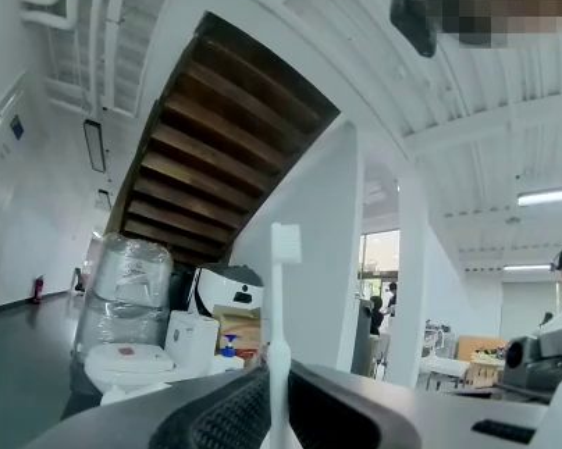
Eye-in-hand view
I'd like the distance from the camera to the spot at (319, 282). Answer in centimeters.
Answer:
About 135.3 cm.
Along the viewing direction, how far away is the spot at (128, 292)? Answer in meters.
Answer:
Somewhere near 1.080 m.
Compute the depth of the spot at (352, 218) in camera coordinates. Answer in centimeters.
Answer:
Depth: 136.9 cm.
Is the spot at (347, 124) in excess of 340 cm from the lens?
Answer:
no
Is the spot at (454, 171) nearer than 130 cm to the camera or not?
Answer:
no
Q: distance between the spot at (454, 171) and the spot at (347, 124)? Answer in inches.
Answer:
Best guess: 59.3 in.
